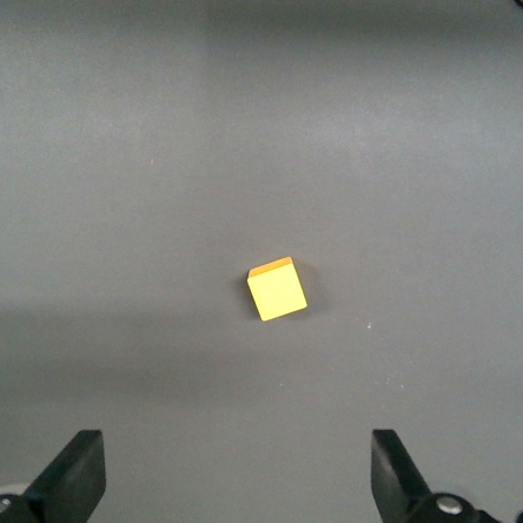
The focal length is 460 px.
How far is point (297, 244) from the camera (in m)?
0.52
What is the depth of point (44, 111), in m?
0.49
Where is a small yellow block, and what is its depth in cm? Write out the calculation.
Position in the image: (272, 282)
Edges: (253, 296), (298, 281)
Size in pixels = √((298 − 253)² + (296 − 281)²) = 47 px
Physical size ≈ 4.9 cm
Depth = focal length × physical size ÷ size in pixels = 460 × 4.9 ÷ 47 = 48.0 cm
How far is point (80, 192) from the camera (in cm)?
50.7
